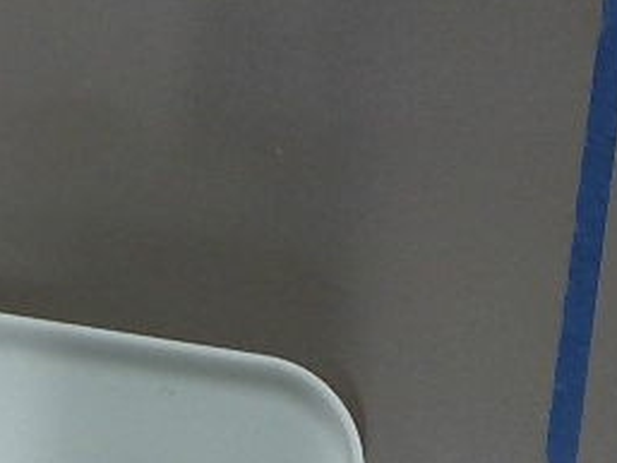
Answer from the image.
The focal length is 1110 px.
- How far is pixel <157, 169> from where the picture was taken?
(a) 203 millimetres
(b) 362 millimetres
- b
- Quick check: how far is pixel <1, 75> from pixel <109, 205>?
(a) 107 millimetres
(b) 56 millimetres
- b
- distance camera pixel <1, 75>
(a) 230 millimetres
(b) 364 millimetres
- b
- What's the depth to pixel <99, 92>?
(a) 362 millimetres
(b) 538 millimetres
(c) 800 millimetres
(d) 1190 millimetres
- a
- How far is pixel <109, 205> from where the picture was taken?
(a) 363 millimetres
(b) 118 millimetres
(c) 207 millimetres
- a
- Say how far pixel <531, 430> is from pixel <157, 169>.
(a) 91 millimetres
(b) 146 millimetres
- b
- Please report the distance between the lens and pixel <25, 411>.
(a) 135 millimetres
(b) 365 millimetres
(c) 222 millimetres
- b
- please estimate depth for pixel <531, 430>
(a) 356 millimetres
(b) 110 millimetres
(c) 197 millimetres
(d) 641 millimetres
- a
